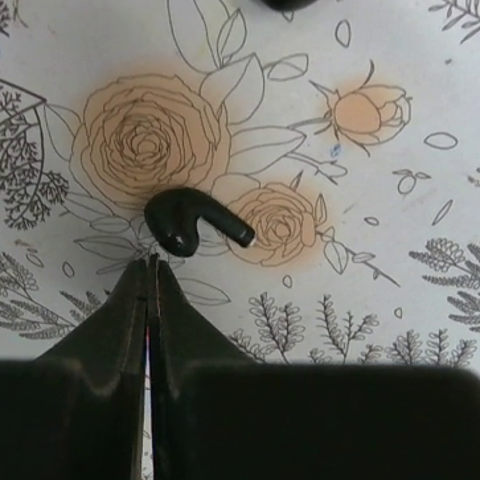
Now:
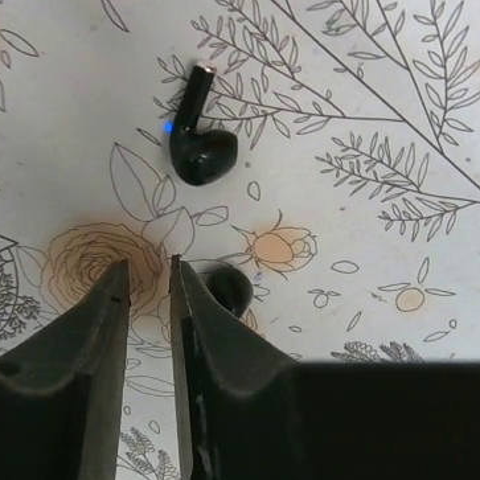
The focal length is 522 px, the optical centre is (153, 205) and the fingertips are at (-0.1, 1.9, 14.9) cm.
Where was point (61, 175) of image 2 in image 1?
[105, 6]
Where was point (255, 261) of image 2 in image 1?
[335, 130]
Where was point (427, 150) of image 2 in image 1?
out of view
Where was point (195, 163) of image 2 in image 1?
out of view
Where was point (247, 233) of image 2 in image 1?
[329, 92]
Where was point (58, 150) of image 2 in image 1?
out of view
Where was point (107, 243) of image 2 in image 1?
[156, 103]
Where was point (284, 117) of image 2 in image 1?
out of view
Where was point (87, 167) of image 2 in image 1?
out of view
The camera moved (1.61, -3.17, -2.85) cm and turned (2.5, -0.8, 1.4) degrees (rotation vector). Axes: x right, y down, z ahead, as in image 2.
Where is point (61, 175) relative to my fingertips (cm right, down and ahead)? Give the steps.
In image 1: (105, 6)
Lens distortion: small
Without the rotation = (105, 6) rotated by (-2.5, 0.8, -1.4) degrees = (109, 33)
Parallax in y = 33 − 175 = -142 px
Pixels from centre = 33 − 205 = -172 px
Depth = (focal length × move down − pixels from centre × move ahead) / parallax = (522 × (-3.17) − (-172) × (-2.85)) / (-142) = (-1654.74 − 490.2) / (-142) = -2144.94 / (-142) = 15.1 cm
Right of the camera = (x − centre x) × depth / focal length = (61 − 153) × 15.1 / 522 = -2.7 cm
Down from the camera = (y − centre y) × depth / focal length = (175 − 205) × 15.1 / 522 = -0.9 cm
Offset = (right, down, depth) − fingertips = (-2.7, -0.9, 15.1) − (-0.1, 1.9, 14.9) = (-2.6, -2.8, 0.2) cm
Between the fingers? no
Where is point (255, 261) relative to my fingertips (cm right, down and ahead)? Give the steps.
In image 1: (335, 130)
Lens distortion: small
Without the rotation = (335, 130) rotated by (-2.5, 0.8, -1.4) degrees = (341, 148)
Parallax in y = 148 − 261 = -113 px
Pixels from centre = 148 − 205 = -57 px
Depth = (focal length × move down − pixels from centre × move ahead) / parallax = (522 × (-3.17) − (-57) × (-2.85)) / (-113) = (-1654.74 − 162.45) / (-113) = -1817.19 / (-113) = 16.1 cm
Right of the camera = (x − centre x) × depth / focal length = (255 − 153) × 16.1 / 522 = 3.1 cm
Down from the camera = (y − centre y) × depth / focal length = (261 − 205) × 16.1 / 522 = 1.7 cm
Offset = (right, down, depth) − fingertips = (3.1, 1.7, 16.1) − (-0.1, 1.9, 14.9) = (3.2, -0.2, 1.2) cm
Between the fingers? maybe
